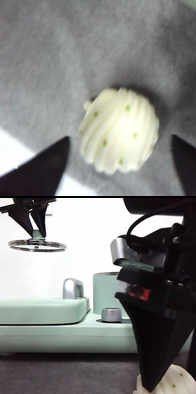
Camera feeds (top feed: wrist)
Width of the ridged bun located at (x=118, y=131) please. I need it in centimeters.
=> Best guess: 5.1 centimetres.
